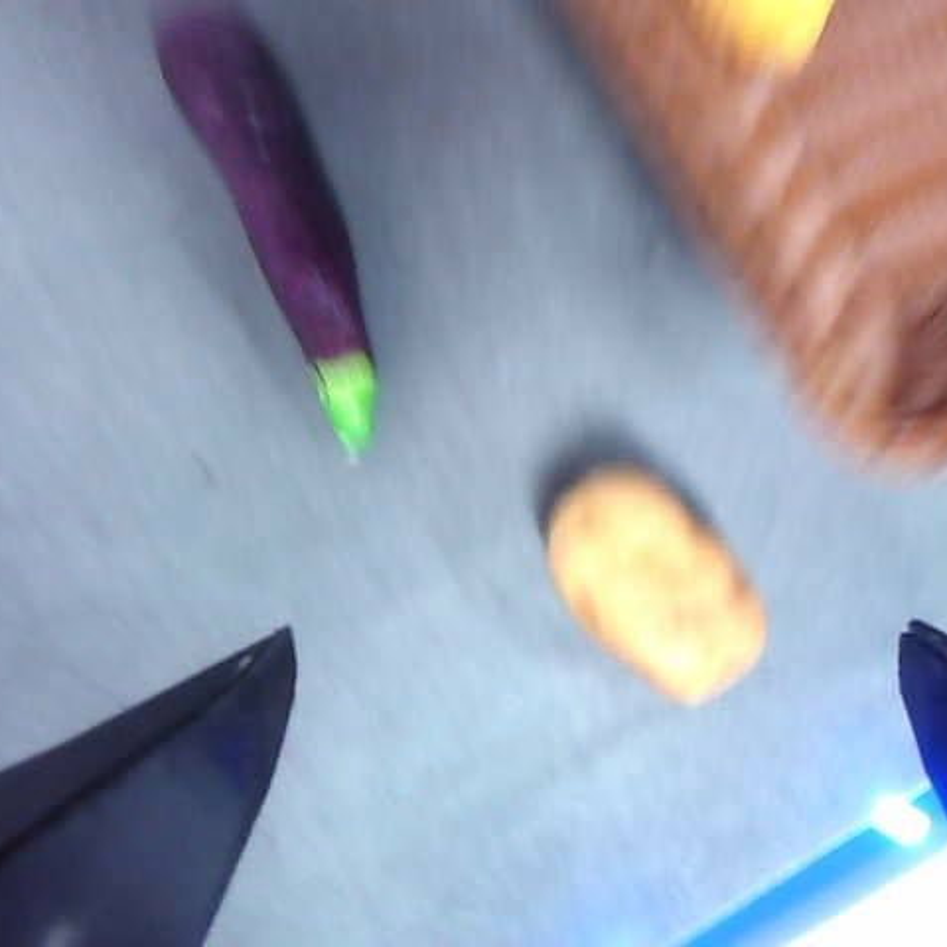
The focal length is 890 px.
How wide is the tan potato, for grasping purposes (cm)? 5.4 cm
Length of the tan potato (longest side) (cm)? 8.9 cm
what is distance of the eggplant to the camera
Give it in cm. 30.8 cm
